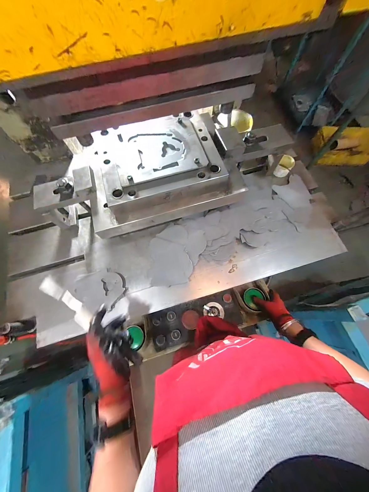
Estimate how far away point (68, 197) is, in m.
0.533
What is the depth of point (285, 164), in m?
0.677
